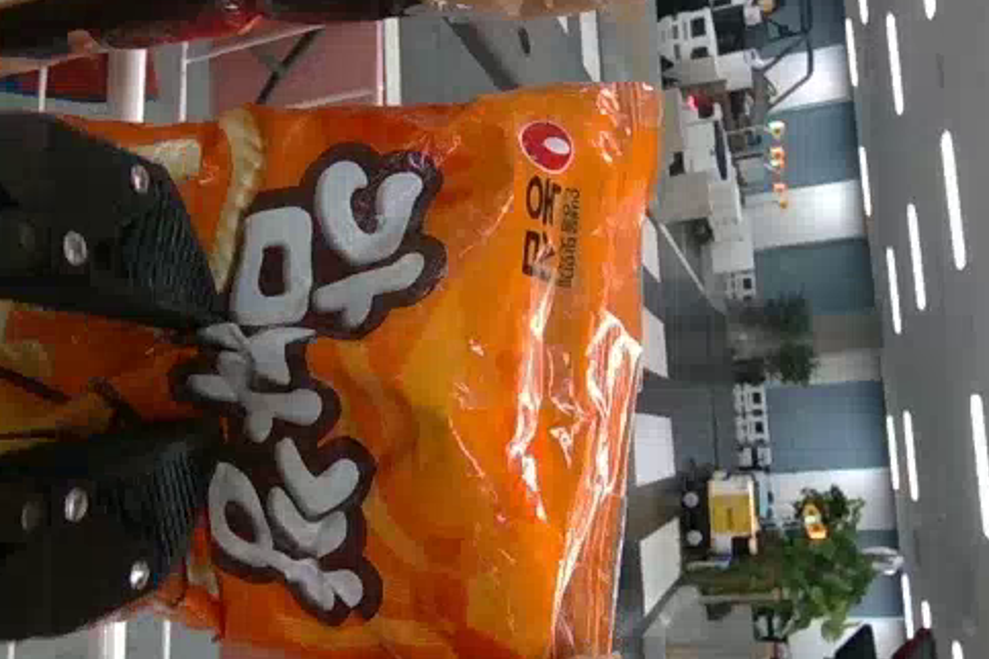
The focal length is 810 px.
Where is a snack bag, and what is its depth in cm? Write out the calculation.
Pixel: (420, 367)
Opposite edges: (208, 625), (252, 107)
Apparent span = √((252 - 208)² + (625 - 107)²) = 520 px
Physical span ≈ 10.5 cm
Depth = focal length · physical span / apparent span = 810 · 10.5 / 520 = 16.4 cm
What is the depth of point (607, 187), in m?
0.164
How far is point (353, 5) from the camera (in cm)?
20.2
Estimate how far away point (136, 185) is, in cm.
13.7
